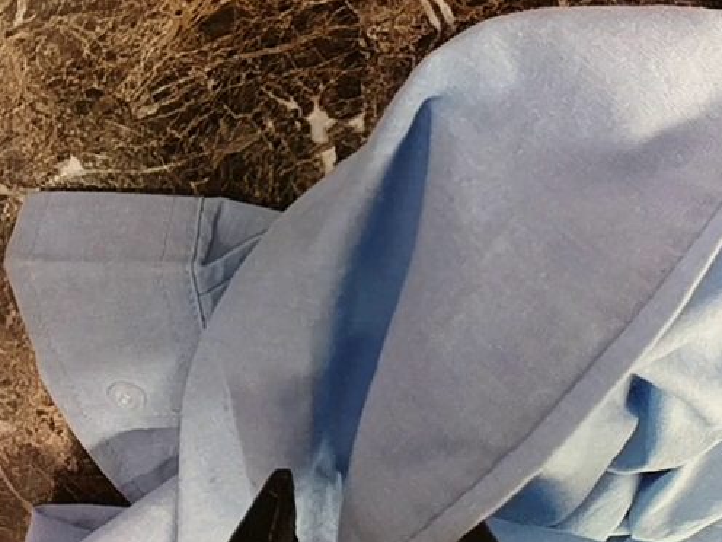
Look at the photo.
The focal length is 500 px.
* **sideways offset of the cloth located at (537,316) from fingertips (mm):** 31 to the right
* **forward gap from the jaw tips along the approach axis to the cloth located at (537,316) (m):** 0.006
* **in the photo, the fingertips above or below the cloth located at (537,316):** below
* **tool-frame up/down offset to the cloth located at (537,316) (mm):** 38 up
